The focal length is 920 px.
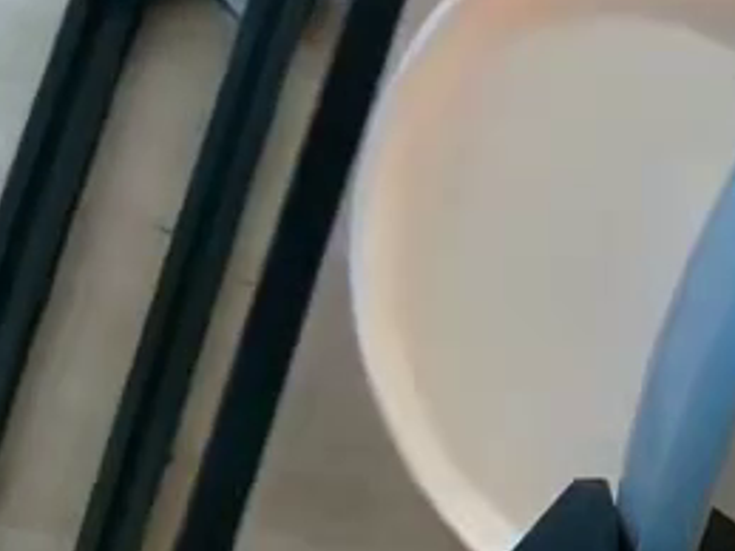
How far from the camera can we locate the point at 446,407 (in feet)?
0.679

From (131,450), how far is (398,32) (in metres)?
0.202

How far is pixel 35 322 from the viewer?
1.156 ft

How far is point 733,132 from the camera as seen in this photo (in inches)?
9.29

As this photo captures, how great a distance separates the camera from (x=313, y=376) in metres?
0.211

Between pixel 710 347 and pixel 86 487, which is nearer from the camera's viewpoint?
pixel 710 347

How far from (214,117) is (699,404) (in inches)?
12.11

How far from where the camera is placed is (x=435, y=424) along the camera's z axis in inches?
8.08

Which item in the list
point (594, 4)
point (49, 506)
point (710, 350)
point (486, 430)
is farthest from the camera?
point (49, 506)

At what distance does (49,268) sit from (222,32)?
109mm

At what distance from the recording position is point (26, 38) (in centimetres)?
36.9

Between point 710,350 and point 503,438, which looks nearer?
point 710,350

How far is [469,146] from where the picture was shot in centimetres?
22.0

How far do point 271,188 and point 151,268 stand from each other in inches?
2.07

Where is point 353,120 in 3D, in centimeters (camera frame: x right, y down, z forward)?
(-0.2, -3.1, 19.8)

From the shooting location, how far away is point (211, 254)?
359mm

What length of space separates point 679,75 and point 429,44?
6.9 centimetres

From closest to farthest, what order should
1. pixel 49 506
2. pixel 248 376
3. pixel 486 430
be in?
1. pixel 248 376
2. pixel 486 430
3. pixel 49 506

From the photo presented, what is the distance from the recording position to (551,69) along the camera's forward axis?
0.746 ft

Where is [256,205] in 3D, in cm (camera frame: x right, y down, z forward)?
(-3.9, -2.5, 36.7)

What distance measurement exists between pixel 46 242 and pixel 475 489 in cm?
21.0

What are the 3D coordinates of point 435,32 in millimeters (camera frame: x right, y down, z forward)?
(16, -55, 215)
